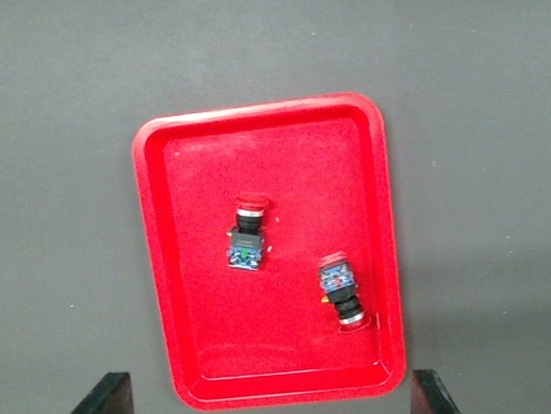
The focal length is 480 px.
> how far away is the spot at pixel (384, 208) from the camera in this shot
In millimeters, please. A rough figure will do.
500
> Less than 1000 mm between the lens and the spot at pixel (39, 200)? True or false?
true
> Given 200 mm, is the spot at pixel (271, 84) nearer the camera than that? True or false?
false
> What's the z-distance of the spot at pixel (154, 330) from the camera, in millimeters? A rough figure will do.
569
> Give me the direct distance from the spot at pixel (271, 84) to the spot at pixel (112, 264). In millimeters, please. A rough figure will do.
275
